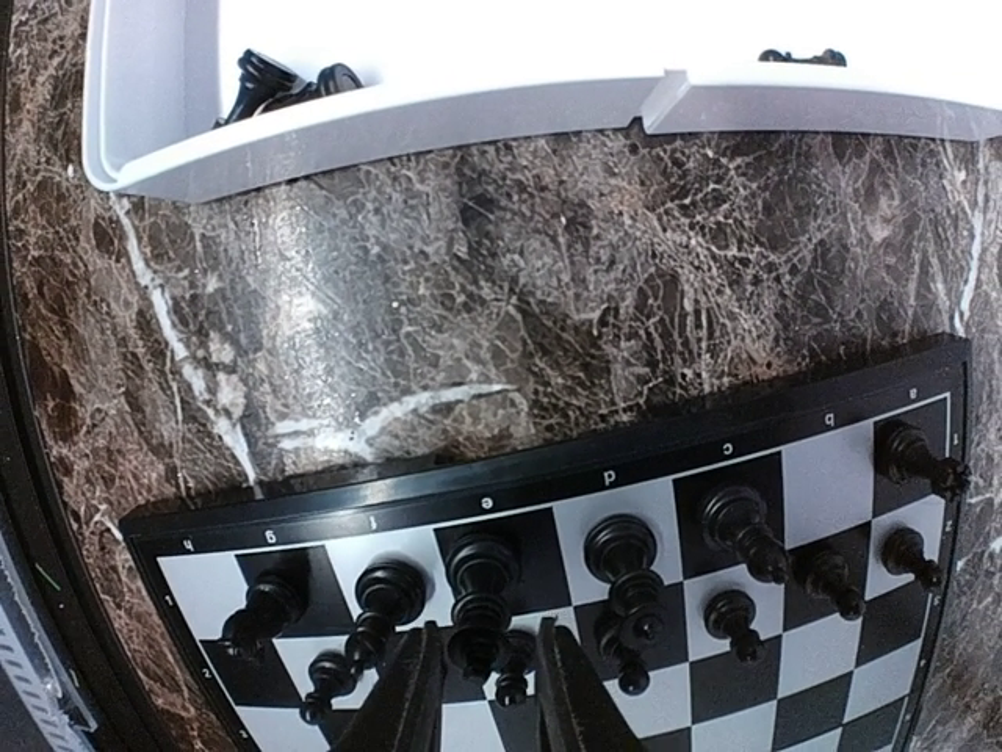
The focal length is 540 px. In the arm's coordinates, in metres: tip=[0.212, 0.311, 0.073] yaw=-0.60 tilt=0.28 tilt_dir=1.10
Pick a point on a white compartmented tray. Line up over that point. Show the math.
White compartmented tray: pixel (168, 79)
Going straight down, the gripper lands at: (490, 627)
Error right in the image ≈ -0.094 m
Error up in the image ≈ 0.132 m
Image right, in the arm's axes = (cos(yaw), sin(yaw)) = (cos(-0.60), sin(-0.60)) = (0.825, -0.565)
Image up, in the arm's axes = (-sin(yaw), cos(yaw)) = (0.565, 0.825)
Move = error right × image right + error up × image up = -0.094 × (0.825, -0.565) + 0.132 × (0.565, 0.825) = (-0.003, 0.162) m
Goal = tip + move = (0.212, 0.311) + (-0.003, 0.162) = (0.209, 0.473) m
Distance to move = √((-0.003)² + 0.162²) = 0.162 m
Already lined up (within 0.02 m)? 0.162 ≥ 0.02, so no
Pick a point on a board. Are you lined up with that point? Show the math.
Board: pixel (836, 682)
Going straight down, the gripper lands at: (490, 627)
Error right in the image ≈ 0.121 m
Error up in the image ≈ -0.064 m
Image right, in the arm's axes = (cos(yaw), sin(yaw)) = (cos(-0.60), sin(-0.60)) = (0.825, -0.565)
Image up, in the arm's axes = (-sin(yaw), cos(yaw)) = (0.565, 0.825)
Move = error right × image right + error up × image up = 0.121 × (0.825, -0.565) + (-0.064) × (0.565, 0.825) = (0.064, -0.121) m
Goal = tip + move = (0.212, 0.311) + (0.064, -0.121) = (0.276, 0.190) m
Distance to move = √(0.064² + (-0.121)²) = 0.137 m
Lined up (within 0.02 m)? 0.137 ≥ 0.02, so no
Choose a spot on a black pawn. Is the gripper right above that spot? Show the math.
Black pawn: pixel (728, 618)
Going straight down, the gripper lands at: (490, 627)
Error right in the image ≈ 0.066 m
Error up in the image ≈ -0.023 m
Image right, in the arm's axes = (cos(yaw), sin(yaw)) = (cos(-0.60), sin(-0.60)) = (0.825, -0.565)
Image up, in the arm's axes = (-sin(yaw), cos(yaw)) = (0.565, 0.825)
Move = error right × image right + error up × image up = 0.066 × (0.825, -0.565) + (-0.023) × (0.565, 0.825) = (0.041, -0.056) m
Goal = tip + move = (0.212, 0.311) + (0.041, -0.056) = (0.253, 0.255) m
Distance to move = √(0.041² + (-0.056)²) = 0.069 m
Lined up (within 0.02 m)? 0.069 ≥ 0.02, so no
